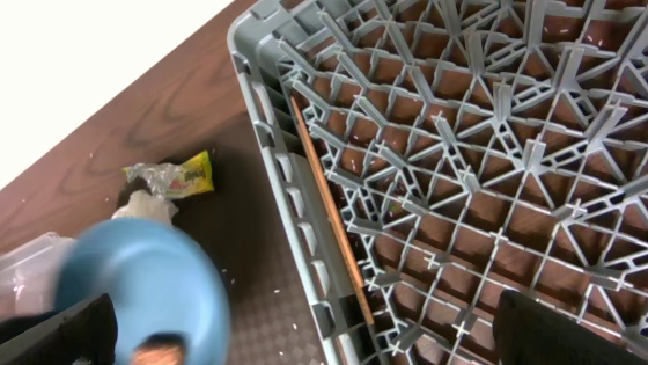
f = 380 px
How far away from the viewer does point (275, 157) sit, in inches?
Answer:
That's 15.1 in.
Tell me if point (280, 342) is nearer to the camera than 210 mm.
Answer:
no
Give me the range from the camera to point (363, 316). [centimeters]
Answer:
The camera is 38.6 cm from point (363, 316).
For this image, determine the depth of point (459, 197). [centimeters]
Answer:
That's 37.2 cm.
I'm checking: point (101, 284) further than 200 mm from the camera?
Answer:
yes
